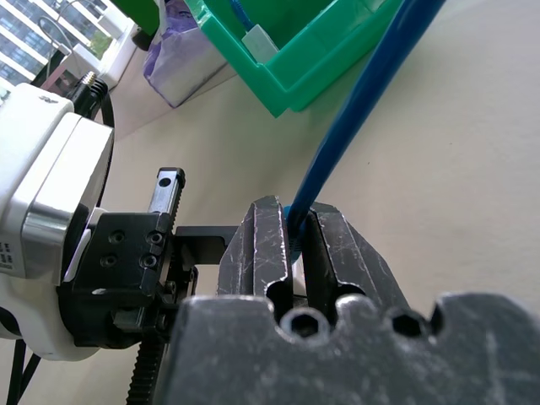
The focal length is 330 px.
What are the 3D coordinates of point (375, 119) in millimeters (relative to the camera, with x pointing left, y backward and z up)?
(-61, -183, 46)

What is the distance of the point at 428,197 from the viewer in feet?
0.470

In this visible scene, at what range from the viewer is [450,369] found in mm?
44

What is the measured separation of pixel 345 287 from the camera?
0.065 meters

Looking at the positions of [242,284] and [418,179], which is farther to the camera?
[418,179]

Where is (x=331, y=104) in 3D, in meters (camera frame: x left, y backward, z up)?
(-0.042, -0.212, 0.062)

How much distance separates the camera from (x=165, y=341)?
13.8 cm

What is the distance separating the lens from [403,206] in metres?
0.149

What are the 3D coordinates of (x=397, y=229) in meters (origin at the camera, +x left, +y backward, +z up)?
(-0.058, -0.145, -0.012)

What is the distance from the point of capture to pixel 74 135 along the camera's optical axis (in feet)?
0.331

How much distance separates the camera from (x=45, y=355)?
0.416 ft

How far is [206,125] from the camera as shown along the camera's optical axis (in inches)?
12.22

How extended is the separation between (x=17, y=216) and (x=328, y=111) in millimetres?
175

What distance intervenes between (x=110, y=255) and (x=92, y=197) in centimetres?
2.2

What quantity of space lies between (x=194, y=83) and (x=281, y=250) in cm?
29.0

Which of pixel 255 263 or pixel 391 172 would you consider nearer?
pixel 255 263

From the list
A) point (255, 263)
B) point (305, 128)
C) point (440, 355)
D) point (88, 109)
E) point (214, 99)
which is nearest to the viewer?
point (440, 355)

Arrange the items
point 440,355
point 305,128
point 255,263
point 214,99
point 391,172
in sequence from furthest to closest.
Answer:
point 214,99, point 305,128, point 391,172, point 255,263, point 440,355

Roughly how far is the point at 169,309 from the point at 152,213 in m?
0.039

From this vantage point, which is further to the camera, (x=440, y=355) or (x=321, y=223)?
(x=321, y=223)

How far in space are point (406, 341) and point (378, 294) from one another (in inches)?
0.59

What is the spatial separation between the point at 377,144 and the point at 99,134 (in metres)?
0.131

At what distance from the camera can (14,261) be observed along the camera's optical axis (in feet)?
0.296
